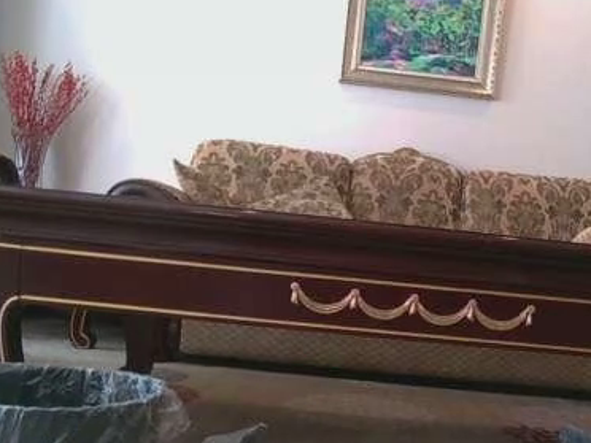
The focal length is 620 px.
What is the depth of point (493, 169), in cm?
322.0
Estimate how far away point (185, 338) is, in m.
2.267
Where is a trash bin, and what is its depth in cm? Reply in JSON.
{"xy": [30, 440], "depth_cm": 59.4}
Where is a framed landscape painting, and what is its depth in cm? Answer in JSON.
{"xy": [421, 19], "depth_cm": 315.2}
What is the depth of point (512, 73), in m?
3.192
